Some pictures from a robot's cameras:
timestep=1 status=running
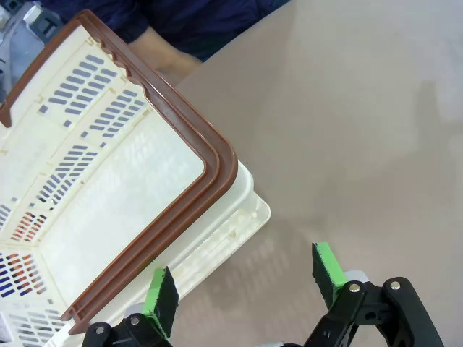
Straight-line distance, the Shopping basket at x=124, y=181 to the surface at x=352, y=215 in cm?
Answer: 31.4 cm
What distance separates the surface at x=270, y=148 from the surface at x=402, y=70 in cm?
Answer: 28.9 cm
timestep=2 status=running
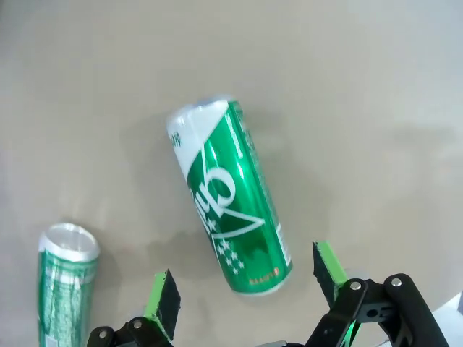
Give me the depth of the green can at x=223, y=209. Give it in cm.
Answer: 15.8 cm
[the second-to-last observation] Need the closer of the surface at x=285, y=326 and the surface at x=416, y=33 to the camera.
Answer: The surface at x=285, y=326
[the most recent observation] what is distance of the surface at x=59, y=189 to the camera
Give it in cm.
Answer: 18.1 cm
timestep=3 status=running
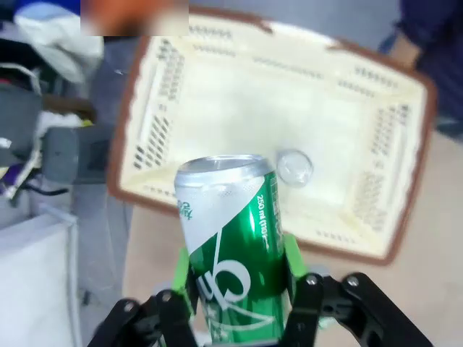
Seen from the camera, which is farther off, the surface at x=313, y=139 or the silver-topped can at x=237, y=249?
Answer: The surface at x=313, y=139
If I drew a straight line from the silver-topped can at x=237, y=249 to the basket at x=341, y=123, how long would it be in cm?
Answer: 43.2 cm
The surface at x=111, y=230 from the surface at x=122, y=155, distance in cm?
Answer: 127.5 cm
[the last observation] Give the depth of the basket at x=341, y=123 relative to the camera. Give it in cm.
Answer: 46.4 cm
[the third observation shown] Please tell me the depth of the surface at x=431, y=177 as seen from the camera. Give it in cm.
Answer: 50.8 cm
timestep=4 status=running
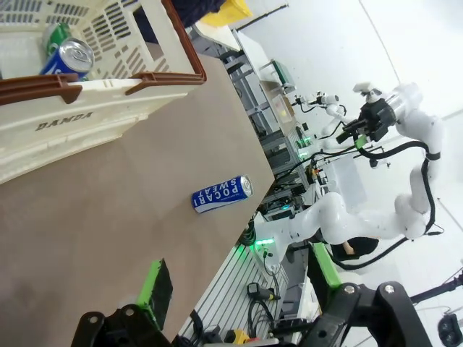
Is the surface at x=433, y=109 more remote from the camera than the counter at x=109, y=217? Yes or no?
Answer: Yes
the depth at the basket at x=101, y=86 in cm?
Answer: 18.4 cm
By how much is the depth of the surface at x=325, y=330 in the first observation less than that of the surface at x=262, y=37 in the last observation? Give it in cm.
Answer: 299.4 cm
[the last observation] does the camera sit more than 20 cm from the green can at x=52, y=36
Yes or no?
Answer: Yes
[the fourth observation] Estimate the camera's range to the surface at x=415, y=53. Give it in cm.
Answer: 240.9 cm
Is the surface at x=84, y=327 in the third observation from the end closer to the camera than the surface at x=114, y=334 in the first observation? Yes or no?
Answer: No
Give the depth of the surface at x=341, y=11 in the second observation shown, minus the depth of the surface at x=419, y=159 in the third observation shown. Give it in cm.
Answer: -6.1 cm
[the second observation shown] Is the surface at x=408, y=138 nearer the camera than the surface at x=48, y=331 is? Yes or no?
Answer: No
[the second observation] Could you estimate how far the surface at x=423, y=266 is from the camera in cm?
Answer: 27.9 cm
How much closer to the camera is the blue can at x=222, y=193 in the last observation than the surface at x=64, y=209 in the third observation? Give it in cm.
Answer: 81.2 cm
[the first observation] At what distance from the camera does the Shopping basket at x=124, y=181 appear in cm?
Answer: 35.8 cm
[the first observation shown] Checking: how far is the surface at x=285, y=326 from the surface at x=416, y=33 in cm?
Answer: 59.1 cm
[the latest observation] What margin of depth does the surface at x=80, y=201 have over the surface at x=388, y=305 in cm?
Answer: 28.3 cm
